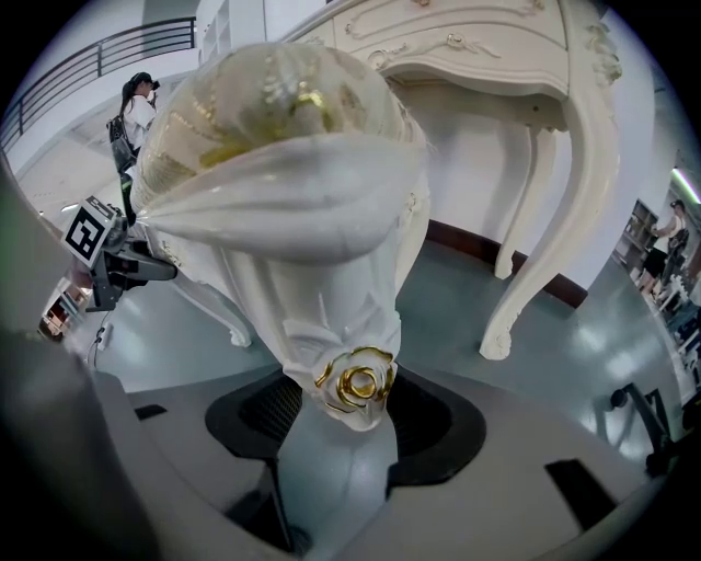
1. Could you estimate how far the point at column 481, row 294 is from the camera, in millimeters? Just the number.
470
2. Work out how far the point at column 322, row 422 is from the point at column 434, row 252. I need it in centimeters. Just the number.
69.6
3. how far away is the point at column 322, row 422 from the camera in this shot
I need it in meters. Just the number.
0.287
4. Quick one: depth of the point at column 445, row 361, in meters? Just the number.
0.343
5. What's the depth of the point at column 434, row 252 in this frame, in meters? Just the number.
0.649
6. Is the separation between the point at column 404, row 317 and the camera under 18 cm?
nope
